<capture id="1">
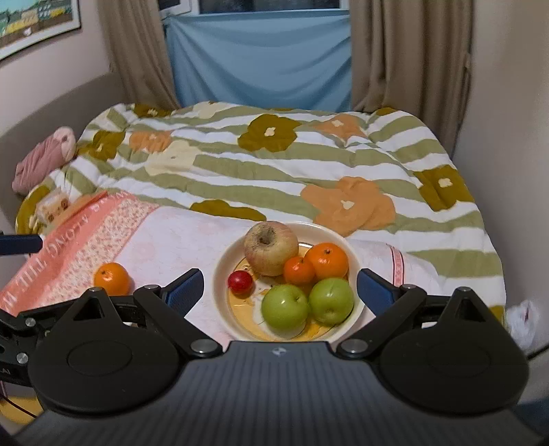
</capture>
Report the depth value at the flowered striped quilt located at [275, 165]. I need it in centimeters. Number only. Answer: 88.0
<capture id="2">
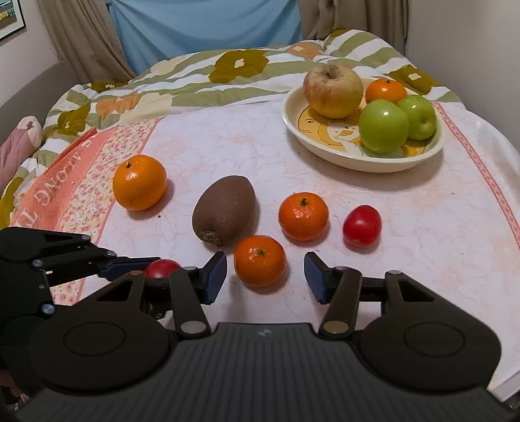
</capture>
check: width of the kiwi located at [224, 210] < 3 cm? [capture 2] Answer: no
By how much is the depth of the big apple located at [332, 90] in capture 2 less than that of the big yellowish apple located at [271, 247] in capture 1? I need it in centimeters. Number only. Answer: 6.9
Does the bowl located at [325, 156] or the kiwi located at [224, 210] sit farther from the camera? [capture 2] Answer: bowl
